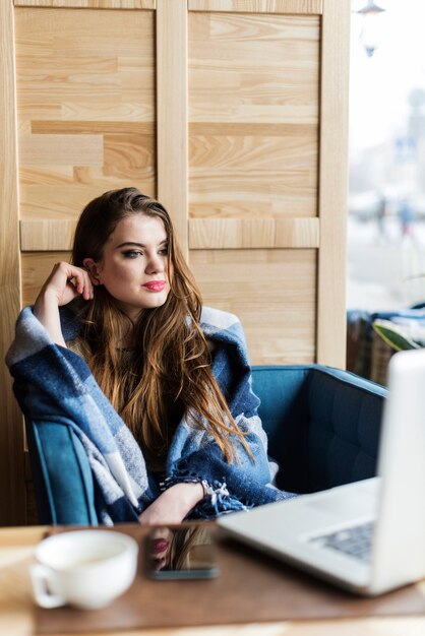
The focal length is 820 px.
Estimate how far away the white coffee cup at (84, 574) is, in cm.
90.6
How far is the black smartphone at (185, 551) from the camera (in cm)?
103.0
